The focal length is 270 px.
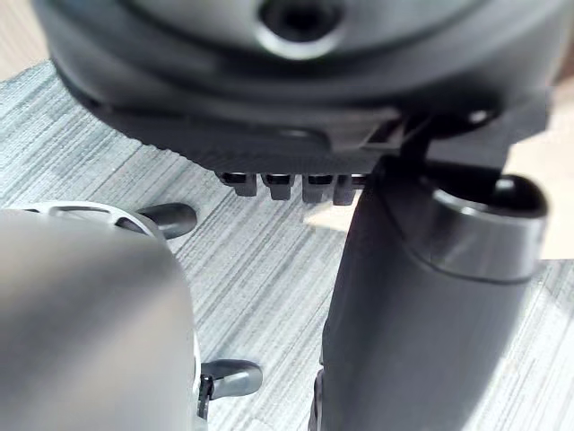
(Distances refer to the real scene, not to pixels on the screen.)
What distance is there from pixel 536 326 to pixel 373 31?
1.043m

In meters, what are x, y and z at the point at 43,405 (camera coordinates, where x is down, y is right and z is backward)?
(0.076, -0.110, -0.112)

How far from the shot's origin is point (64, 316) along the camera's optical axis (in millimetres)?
142

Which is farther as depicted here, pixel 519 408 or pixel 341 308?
pixel 519 408

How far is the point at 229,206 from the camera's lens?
0.566 metres

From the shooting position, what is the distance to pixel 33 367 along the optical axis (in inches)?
4.60

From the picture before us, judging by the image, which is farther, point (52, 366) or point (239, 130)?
point (52, 366)

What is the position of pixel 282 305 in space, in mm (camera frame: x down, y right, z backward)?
(168, -33, -588)

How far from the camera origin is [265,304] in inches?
22.73

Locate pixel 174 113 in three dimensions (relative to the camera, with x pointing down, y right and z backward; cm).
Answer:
(-2.5, -2.6, -5.7)

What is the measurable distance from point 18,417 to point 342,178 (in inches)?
6.51

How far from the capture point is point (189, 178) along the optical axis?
54.7 centimetres

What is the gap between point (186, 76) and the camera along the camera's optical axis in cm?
5.1

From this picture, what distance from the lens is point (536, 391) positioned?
0.752 meters

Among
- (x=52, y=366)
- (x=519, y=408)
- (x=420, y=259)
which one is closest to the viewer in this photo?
(x=420, y=259)

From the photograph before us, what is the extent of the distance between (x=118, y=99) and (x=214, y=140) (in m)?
0.022

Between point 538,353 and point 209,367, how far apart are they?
90.6cm

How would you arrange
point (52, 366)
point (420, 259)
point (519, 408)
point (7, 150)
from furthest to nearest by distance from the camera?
point (519, 408), point (7, 150), point (52, 366), point (420, 259)

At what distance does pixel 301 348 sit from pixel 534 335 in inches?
27.33

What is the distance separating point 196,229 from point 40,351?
0.438 m

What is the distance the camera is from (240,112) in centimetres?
4.9

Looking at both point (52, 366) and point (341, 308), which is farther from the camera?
point (52, 366)

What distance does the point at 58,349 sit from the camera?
5.13 inches
